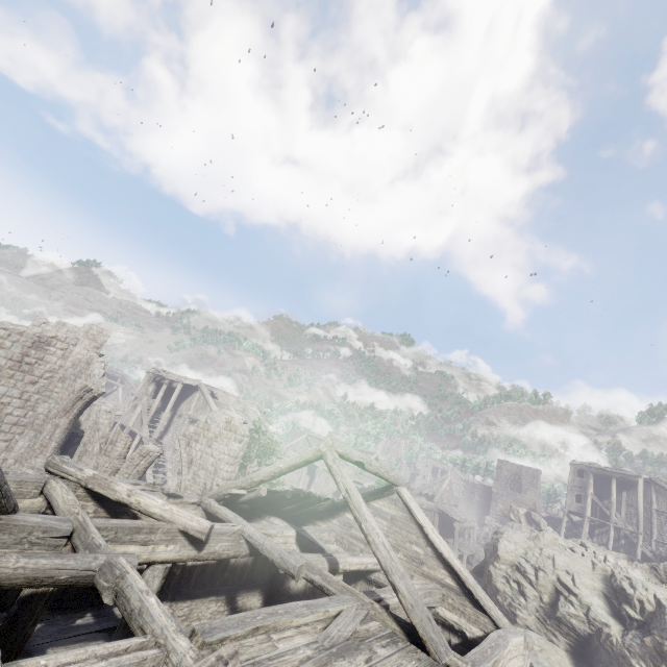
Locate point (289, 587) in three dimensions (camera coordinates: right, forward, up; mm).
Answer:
(-1823, 13727, -10445)

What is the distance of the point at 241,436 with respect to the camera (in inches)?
560

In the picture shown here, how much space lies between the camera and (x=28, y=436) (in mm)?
19625

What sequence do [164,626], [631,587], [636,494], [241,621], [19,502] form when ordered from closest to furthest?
1. [164,626]
2. [241,621]
3. [19,502]
4. [631,587]
5. [636,494]

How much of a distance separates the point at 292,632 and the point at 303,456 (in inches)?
185

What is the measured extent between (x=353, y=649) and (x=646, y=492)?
150 feet

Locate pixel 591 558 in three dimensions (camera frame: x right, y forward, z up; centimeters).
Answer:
(1339, 1731, -1166)

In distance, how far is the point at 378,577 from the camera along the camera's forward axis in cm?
1167

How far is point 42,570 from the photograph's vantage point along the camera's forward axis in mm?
5035

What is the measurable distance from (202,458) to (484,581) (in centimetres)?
1763

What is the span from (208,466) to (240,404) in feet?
69.3

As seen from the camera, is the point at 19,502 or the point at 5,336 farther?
the point at 5,336

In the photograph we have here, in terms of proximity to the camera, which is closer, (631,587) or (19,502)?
(19,502)

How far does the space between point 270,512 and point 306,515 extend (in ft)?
5.62

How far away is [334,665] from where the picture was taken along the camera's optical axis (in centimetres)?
507

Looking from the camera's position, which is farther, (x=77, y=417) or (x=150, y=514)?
(x=77, y=417)

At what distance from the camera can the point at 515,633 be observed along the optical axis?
356 inches

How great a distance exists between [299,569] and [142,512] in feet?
14.1

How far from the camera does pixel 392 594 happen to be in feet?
28.6

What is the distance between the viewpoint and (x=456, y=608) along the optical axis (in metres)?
10.1

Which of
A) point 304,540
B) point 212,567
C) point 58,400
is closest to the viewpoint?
point 304,540

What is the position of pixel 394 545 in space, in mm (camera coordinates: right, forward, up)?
(2204, 12055, -7666)

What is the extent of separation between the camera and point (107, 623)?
8.64 meters
